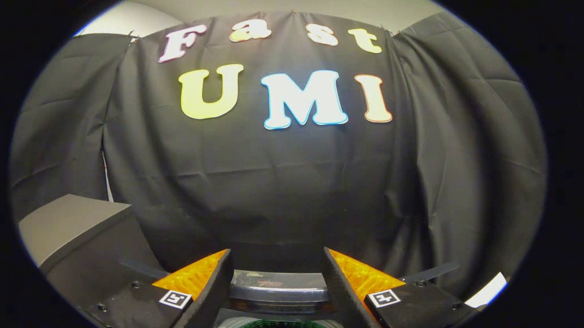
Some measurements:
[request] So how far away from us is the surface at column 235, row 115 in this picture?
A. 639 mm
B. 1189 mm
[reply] A
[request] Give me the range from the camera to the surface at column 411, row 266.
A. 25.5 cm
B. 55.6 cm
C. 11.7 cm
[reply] B
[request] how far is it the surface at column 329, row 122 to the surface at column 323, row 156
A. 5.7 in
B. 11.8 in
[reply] A
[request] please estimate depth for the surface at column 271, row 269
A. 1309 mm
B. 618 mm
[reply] B
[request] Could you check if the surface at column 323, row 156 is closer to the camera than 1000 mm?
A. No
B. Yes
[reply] B
